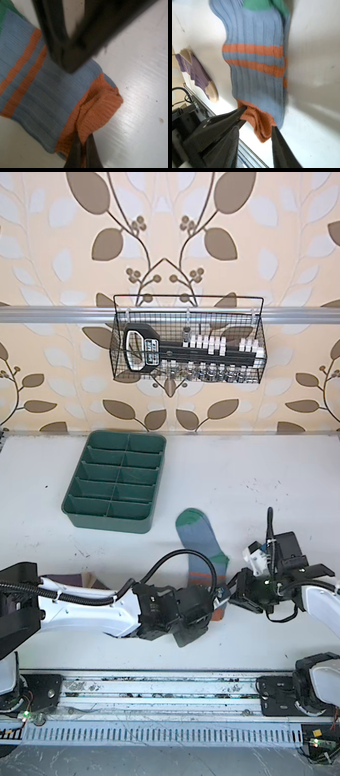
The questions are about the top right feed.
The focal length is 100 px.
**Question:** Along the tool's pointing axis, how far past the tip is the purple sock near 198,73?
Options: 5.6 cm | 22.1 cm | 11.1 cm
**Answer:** 22.1 cm

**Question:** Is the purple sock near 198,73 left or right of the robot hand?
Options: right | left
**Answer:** left

